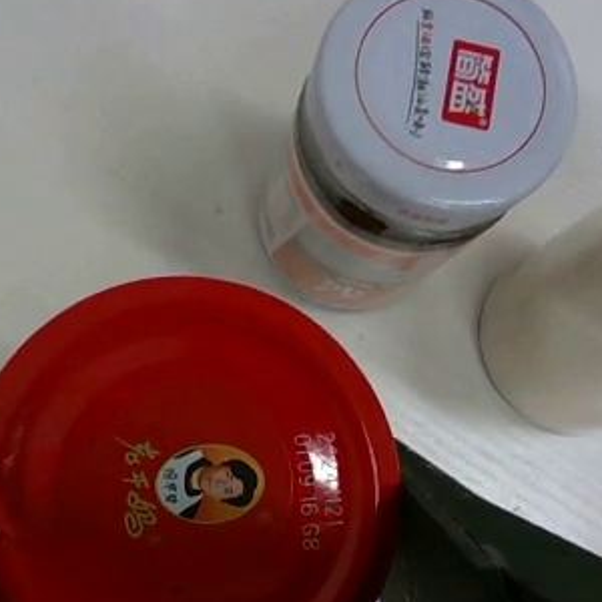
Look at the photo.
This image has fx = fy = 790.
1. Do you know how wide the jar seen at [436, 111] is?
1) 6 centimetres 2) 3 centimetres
1
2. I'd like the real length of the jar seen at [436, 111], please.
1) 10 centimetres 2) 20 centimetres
1
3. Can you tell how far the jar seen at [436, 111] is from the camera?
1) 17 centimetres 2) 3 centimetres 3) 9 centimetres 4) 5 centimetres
1
